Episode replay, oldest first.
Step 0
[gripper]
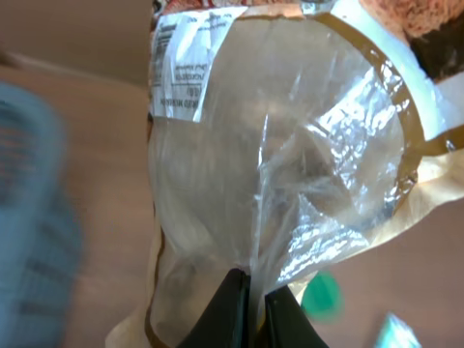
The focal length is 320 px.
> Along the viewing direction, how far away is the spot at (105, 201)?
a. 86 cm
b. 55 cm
b. 55 cm
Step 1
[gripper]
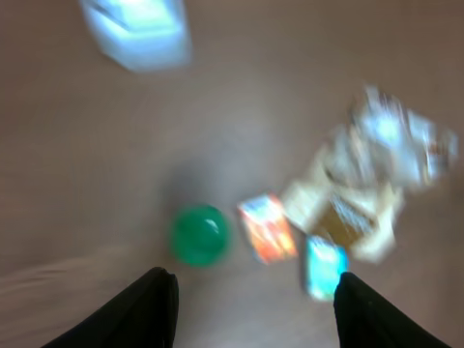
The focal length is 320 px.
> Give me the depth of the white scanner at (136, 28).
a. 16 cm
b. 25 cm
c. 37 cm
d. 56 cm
c. 37 cm
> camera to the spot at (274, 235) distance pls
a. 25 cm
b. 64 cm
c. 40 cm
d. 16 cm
c. 40 cm
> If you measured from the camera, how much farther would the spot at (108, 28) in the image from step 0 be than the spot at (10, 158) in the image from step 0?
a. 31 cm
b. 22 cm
b. 22 cm
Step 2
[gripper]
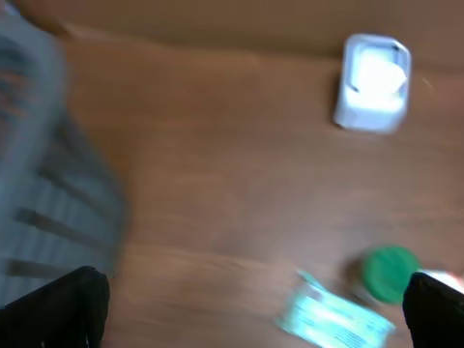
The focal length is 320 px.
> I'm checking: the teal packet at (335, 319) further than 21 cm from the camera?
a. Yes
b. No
a. Yes
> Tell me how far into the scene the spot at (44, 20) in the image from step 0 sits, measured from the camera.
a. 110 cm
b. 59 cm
b. 59 cm
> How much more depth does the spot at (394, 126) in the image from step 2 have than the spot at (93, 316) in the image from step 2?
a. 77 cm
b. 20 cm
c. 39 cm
c. 39 cm
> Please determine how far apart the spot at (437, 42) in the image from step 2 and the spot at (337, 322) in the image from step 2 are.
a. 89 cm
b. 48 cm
b. 48 cm
